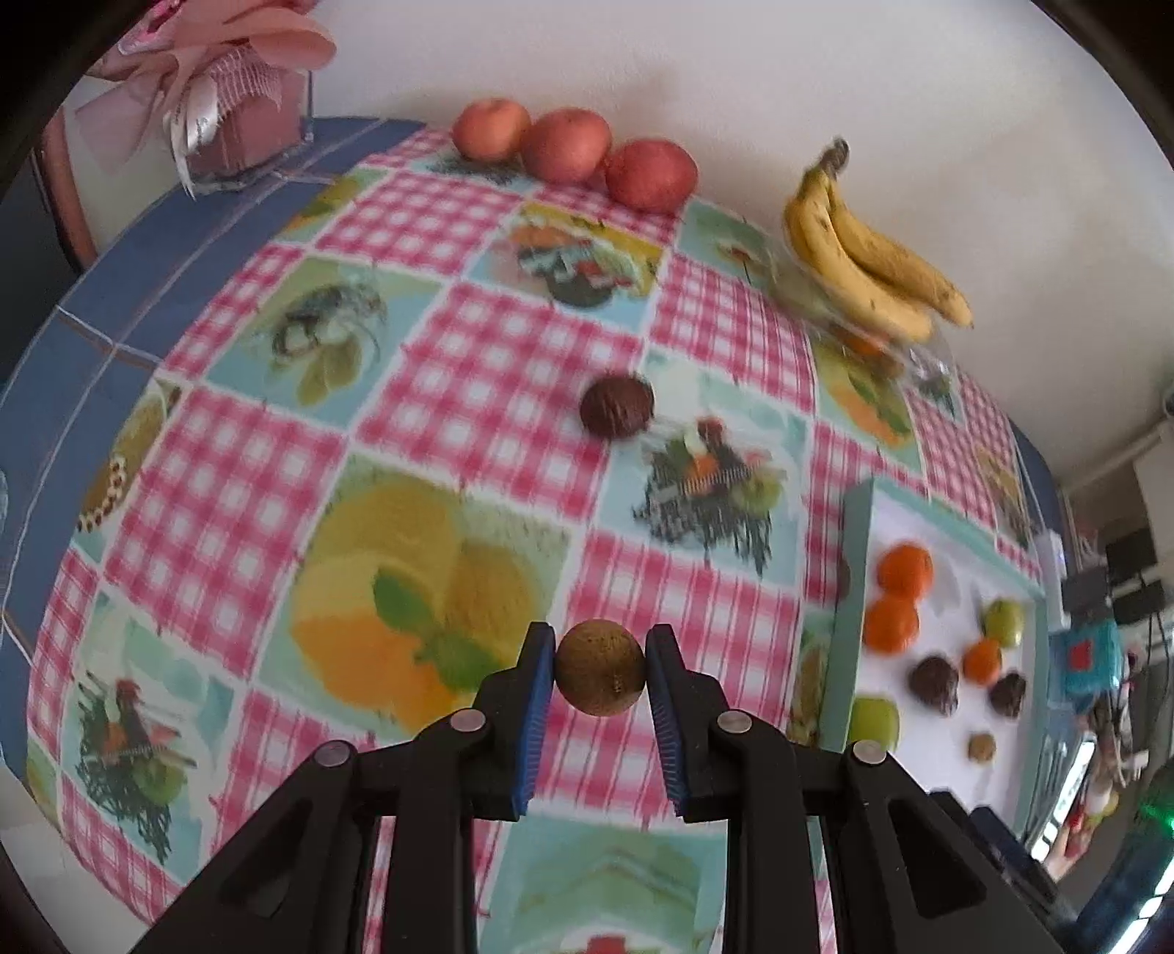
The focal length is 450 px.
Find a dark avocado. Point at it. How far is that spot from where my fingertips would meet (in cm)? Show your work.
Where the fingertips would meet: at (593, 633), depth ≈ 13.1 cm
Dark avocado: at (617, 406), depth ≈ 19.4 cm
Forward = object depth - fingertip depth = 19.4 - 13.1 = 6.3 cm
Right of the fingertips ≈ 1.0 cm
Down from the fingertips ≈ -8.3 cm
Distance = √(forward² + right² + down²) = √(6.3² + 1.0² + (-8.3)²) = 10.5 cm
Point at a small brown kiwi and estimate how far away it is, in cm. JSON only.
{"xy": [600, 666], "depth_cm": 10.2}
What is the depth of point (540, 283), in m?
0.237
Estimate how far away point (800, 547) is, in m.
0.221
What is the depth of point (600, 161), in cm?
27.6
